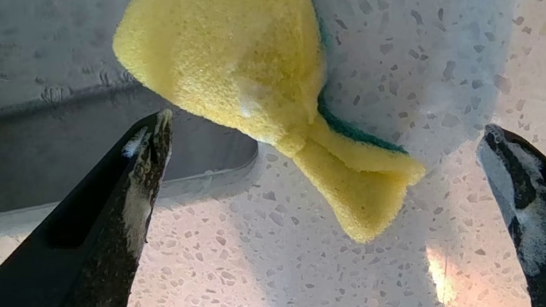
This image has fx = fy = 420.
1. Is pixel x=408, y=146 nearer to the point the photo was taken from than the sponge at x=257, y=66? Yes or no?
no
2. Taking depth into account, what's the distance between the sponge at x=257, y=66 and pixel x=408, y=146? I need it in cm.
6.2 cm
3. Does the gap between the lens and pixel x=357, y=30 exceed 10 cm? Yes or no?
yes
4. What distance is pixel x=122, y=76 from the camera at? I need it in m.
0.362 m
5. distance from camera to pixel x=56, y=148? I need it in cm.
38.3 cm
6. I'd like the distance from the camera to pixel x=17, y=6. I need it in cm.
36.4 cm
